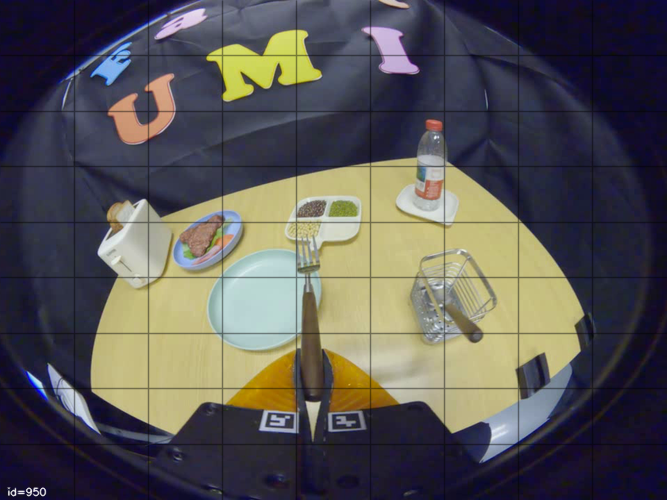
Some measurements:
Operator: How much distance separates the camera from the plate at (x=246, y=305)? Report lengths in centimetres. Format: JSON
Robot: {"result_cm": 35.5}
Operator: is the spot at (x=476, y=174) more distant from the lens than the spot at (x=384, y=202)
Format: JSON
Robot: {"result": true}
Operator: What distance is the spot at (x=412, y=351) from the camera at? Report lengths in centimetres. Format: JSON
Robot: {"result_cm": 26.1}
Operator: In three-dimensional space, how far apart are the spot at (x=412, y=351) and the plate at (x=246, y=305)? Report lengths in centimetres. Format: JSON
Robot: {"result_cm": 28.0}
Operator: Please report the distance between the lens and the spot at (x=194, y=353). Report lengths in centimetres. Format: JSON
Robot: {"result_cm": 28.9}
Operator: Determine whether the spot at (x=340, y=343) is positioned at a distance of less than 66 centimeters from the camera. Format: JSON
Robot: {"result": true}
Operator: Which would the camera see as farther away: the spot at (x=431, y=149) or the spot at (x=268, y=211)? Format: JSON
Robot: {"result": "spot at (x=268, y=211)"}
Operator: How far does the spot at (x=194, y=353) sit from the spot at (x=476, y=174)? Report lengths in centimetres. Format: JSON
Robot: {"result_cm": 121.8}
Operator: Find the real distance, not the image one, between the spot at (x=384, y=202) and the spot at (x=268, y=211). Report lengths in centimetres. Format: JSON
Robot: {"result_cm": 30.5}
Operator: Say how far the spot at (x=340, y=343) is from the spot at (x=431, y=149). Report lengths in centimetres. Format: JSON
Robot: {"result_cm": 41.4}
